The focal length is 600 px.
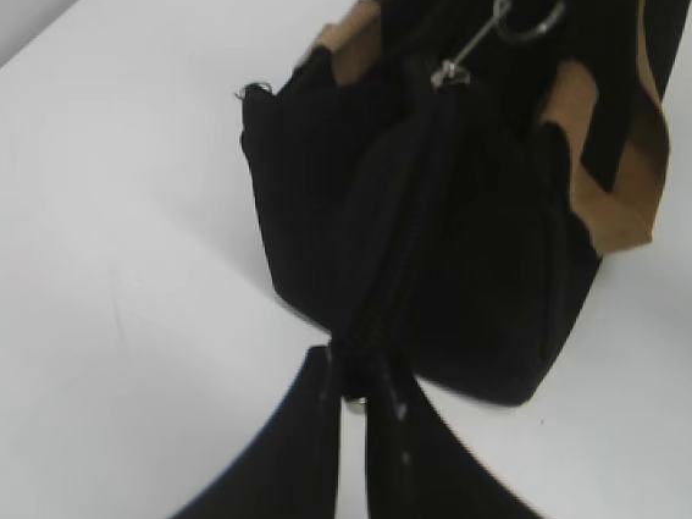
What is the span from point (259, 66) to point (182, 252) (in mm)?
160

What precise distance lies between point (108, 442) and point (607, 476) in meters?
0.268

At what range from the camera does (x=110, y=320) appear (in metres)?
0.382

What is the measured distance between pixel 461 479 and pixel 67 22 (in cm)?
54.8

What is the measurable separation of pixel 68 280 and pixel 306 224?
0.715ft

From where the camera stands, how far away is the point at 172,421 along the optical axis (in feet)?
1.145

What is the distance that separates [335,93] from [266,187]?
0.061 m

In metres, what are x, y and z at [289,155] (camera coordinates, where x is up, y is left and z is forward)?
(0.039, 0.021, 0.225)

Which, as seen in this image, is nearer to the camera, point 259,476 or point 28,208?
point 259,476

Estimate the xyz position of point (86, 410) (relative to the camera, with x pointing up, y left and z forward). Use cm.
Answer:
(-8.9, 15.3, 36.0)

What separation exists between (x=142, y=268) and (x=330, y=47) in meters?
0.238

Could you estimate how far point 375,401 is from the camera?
0.097 m

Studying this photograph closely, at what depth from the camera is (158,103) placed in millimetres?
453

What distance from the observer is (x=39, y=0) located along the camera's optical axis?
1.663 feet

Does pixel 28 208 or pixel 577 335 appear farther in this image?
pixel 28 208

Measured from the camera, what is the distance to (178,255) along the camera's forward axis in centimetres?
39.5

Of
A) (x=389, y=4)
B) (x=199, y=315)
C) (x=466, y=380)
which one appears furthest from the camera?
(x=199, y=315)

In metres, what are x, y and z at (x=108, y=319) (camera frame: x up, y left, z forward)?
(-0.038, 0.150, 0.383)

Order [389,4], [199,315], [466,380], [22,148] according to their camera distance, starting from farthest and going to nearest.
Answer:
[22,148], [199,315], [466,380], [389,4]

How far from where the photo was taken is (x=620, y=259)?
0.349 m

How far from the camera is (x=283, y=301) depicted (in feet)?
1.214

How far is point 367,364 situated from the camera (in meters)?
0.107
